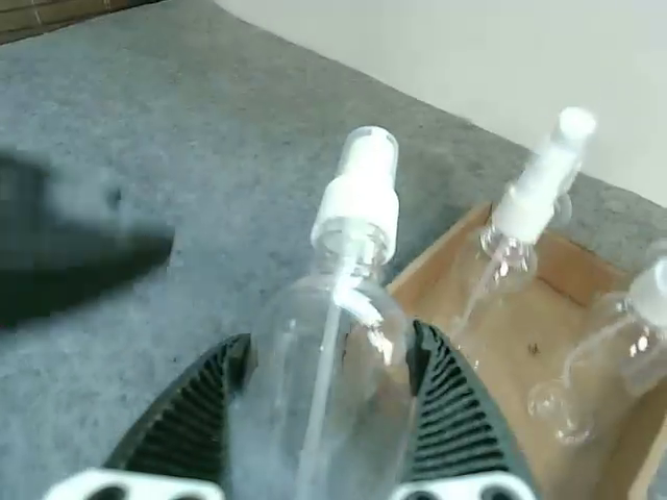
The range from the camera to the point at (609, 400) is 11.0 inches.
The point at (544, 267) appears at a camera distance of 12.9 inches.
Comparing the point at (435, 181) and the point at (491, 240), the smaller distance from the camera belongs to the point at (491, 240).
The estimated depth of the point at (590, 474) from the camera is 9.9 inches.
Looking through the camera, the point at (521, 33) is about 15.8 inches away.
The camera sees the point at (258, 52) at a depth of 21.6 inches.
